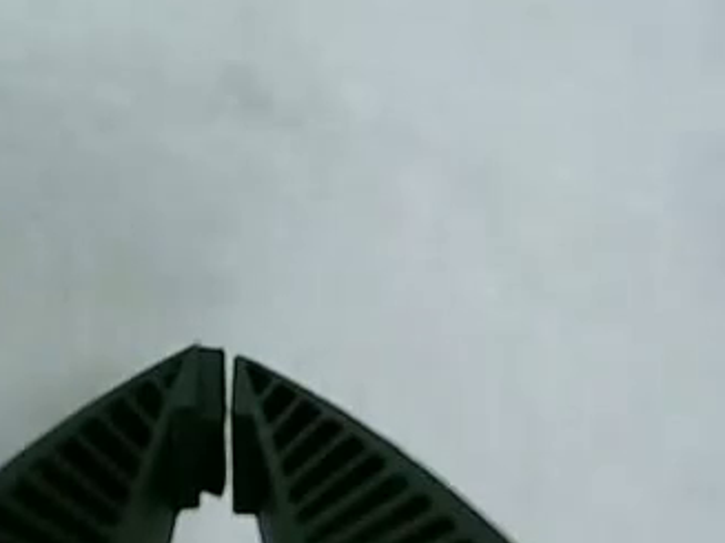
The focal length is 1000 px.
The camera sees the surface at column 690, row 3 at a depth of 15 centimeters.
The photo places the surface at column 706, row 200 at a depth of 15 centimeters.
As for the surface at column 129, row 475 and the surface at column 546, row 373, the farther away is the surface at column 546, row 373.
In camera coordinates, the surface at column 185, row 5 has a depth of 15 centimeters.
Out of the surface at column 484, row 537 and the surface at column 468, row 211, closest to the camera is the surface at column 484, row 537.
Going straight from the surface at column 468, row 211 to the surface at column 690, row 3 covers 4 centimeters.
